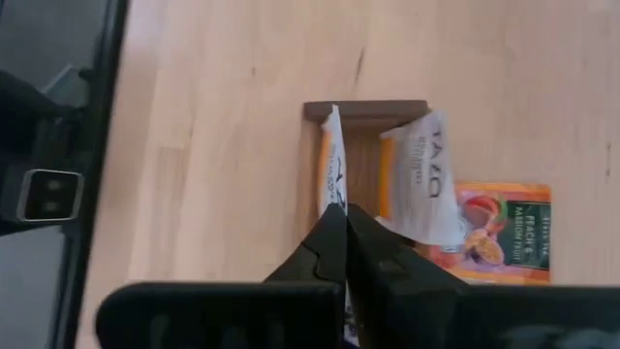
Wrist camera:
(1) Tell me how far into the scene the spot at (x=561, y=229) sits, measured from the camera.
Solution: Roughly 20.0 cm from the viewpoint.
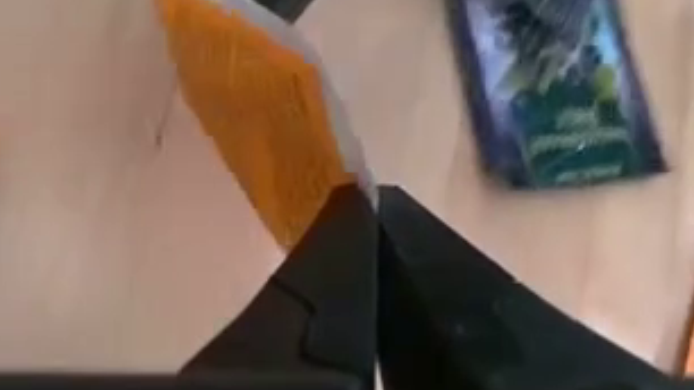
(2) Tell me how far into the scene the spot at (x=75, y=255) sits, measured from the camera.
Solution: Roughly 14.4 cm from the viewpoint.
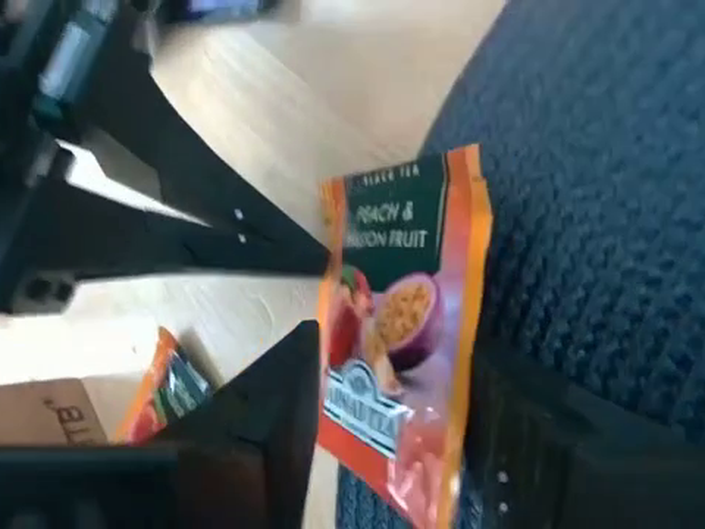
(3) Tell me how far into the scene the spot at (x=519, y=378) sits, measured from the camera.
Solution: Roughly 7.4 cm from the viewpoint.
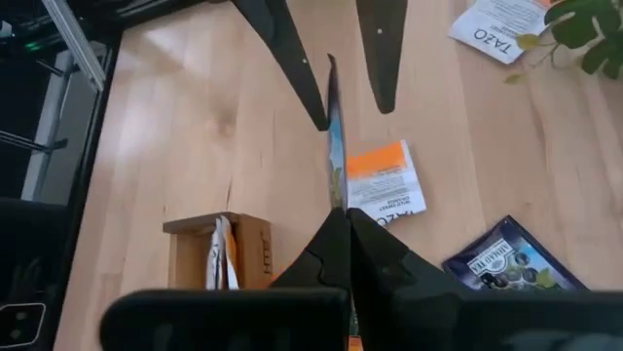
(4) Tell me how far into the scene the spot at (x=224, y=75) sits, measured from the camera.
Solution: Roughly 39.1 cm from the viewpoint.
